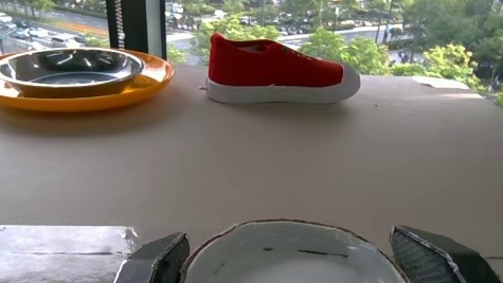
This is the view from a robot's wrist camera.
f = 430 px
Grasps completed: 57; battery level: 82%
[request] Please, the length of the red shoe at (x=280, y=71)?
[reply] 6.6 inches
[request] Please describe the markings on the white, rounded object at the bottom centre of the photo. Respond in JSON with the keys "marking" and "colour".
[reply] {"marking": "scuffs and scratches", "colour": "dark"}
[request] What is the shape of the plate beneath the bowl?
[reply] Round
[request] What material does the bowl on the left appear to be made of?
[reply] The bowl appears to be made of shiny metal.
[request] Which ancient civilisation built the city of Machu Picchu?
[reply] Machu Picchu was built by the Inca civilisation.
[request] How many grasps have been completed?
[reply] 57 grasps
